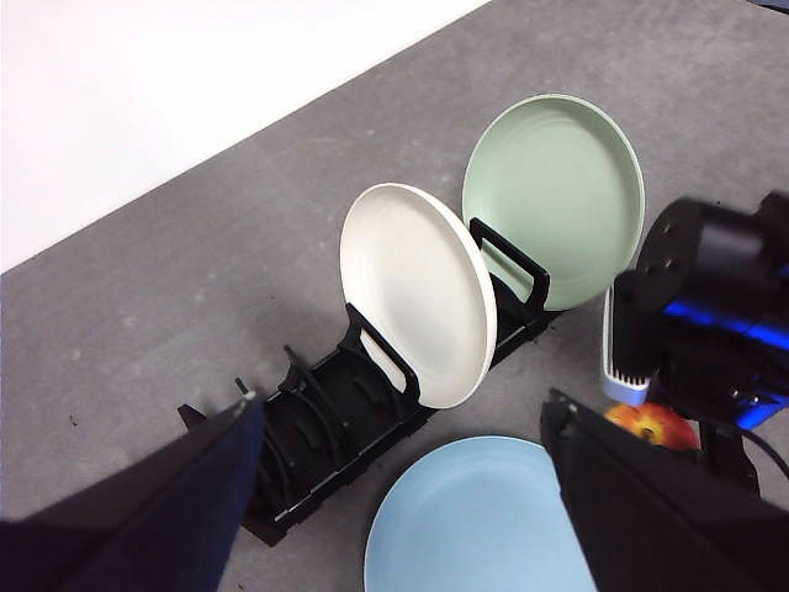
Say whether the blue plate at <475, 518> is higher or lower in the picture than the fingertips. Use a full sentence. In the picture, the blue plate at <475, 518> appears lower than the fingertips.
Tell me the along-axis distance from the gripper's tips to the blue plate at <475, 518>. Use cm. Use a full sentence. The approach-axis offset between the TCP and the blue plate at <475, 518> is 25.9 centimeters.
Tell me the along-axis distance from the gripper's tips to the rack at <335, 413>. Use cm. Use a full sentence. The approach-axis offset between the TCP and the rack at <335, 413> is 33.9 centimeters.
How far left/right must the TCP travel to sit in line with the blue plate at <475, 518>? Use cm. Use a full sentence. The lateral offset of the blue plate at <475, 518> from the gripper fingertips is 5.9 centimeters right.
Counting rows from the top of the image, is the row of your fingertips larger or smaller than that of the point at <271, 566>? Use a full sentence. The row number is smaller for the fingertips.
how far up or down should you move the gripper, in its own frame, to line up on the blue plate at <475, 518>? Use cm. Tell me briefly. Move the gripper 26.5 centimeters down.
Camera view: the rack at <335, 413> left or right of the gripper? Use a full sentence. To line up with the rack at <335, 413>, the gripper must shift left.
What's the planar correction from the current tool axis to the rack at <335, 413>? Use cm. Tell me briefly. The gripper should go 6.4 centimeters left and 21.5 centimeters down.
